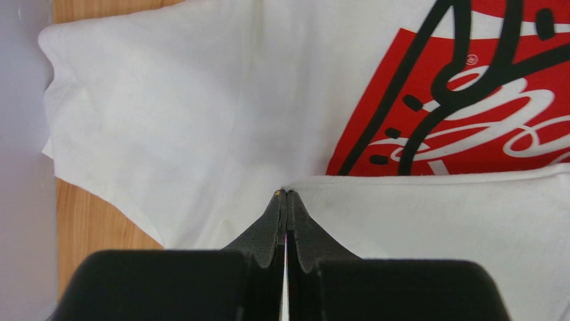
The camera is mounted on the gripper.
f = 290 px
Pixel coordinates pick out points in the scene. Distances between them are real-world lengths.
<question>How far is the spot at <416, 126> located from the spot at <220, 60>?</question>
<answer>Around 13.0cm.</answer>
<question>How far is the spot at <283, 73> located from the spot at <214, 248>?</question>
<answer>Around 16.8cm.</answer>
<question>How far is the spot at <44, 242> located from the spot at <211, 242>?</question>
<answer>Around 23.1cm.</answer>
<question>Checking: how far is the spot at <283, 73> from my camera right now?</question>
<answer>18.0cm or so.</answer>
